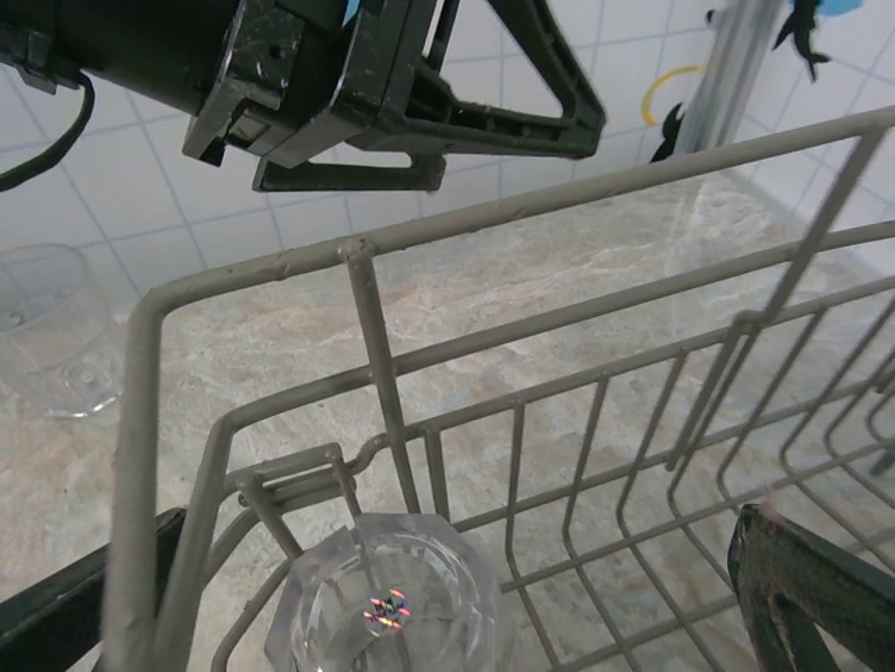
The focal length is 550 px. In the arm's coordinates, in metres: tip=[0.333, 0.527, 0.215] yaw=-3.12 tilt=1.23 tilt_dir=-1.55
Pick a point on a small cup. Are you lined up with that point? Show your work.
Small cup: pixel (60, 332)
Where the gripper would land if it went straight down: (470, 655)
Error right in the picture ≈ -0.253 m
Error up in the picture ≈ 0.198 m
Picture right, in the arm's axes = (cos(yaw), sin(yaw)) = (cos(-3.12), sin(-3.12)) = (-1.000, -0.022)
Picture up, in the arm's axes = (-sin(yaw), cos(yaw)) = (0.022, -1.000)
Move = error right · picture right + error up · picture up = -0.253 · (-1.000, -0.022) + 0.198 · (0.022, -1.000) = (0.257, -0.192) m
Target = tip + move = (0.333, 0.527) + (0.257, -0.192) = (0.590, 0.335) m
Distance to move = √(0.257² + (-0.192)²) = 0.321 m
Lined up (within 0.02 m)? 0.321 ≥ 0.02, so no
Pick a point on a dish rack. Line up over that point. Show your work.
Dish rack: pixel (315, 486)
Where the gripper would land if it went straight down: (470, 655)
Error right in the picture ≈ -0.047 m
Error up in the picture ≈ 0.044 m
Picture right, in the arm's axes = (cos(yaw), sin(yaw)) = (cos(-3.12), sin(-3.12)) = (-1.000, -0.022)
Picture up, in the arm's axes = (-sin(yaw), cos(yaw)) = (0.022, -1.000)
Move = error right · picture right + error up · picture up = -0.047 · (-1.000, -0.022) + 0.044 · (0.022, -1.000) = (0.048, -0.043) m
Target = tip + move = (0.333, 0.527) + (0.048, -0.043) = (0.381, 0.484) m
Distance to move = √(0.048² + (-0.043)²) = 0.064 m
Already lined up (within 0.02 m)? 0.064 ≥ 0.02, so no
